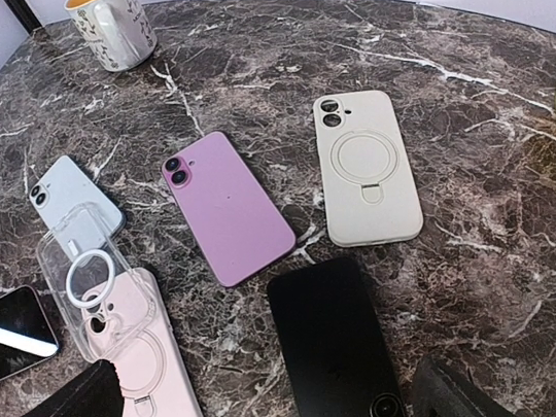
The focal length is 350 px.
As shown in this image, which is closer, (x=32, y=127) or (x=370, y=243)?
(x=370, y=243)

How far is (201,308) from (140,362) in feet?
0.214

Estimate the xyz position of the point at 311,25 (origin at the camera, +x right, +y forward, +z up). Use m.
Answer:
(0.044, 0.404, 0.231)

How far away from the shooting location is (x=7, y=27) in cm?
57.5

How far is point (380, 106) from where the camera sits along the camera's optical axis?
0.311 meters

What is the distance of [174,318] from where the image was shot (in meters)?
0.262

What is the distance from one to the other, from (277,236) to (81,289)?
0.589 ft

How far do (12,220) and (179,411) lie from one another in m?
0.307

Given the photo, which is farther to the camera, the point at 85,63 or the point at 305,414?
the point at 85,63

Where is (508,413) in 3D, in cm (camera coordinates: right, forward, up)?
(5.3, 5.9, -4.7)

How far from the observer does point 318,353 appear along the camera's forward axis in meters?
0.230

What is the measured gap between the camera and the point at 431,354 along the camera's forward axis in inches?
8.68

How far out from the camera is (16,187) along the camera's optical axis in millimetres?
365

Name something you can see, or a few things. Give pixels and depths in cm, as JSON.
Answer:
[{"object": "flowered mug", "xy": [109, 22], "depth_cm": 32.2}, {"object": "pale blue phone", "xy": [68, 200], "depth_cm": 32.7}, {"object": "black phone", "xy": [343, 354], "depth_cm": 22.6}, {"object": "cream case", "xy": [367, 169], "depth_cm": 28.4}, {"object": "purple phone", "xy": [227, 205], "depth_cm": 29.4}]

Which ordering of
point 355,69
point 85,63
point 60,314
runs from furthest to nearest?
point 85,63 > point 355,69 > point 60,314

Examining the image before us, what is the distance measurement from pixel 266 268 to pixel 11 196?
0.347 m

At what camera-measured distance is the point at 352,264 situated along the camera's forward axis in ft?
0.837

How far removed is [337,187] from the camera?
0.281m
